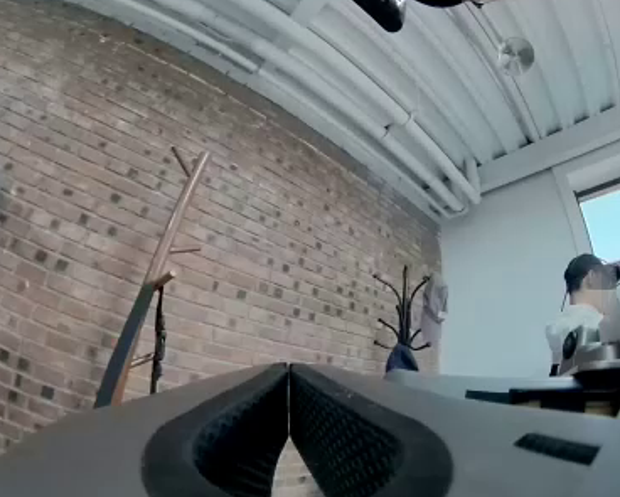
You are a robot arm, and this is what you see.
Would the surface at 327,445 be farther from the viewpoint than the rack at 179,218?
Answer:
nope
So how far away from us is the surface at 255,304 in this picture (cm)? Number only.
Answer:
100
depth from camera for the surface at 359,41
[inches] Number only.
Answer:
49
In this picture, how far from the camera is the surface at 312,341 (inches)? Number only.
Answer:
44
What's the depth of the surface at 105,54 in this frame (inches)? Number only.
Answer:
31
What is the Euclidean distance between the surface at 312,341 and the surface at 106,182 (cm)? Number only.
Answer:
107
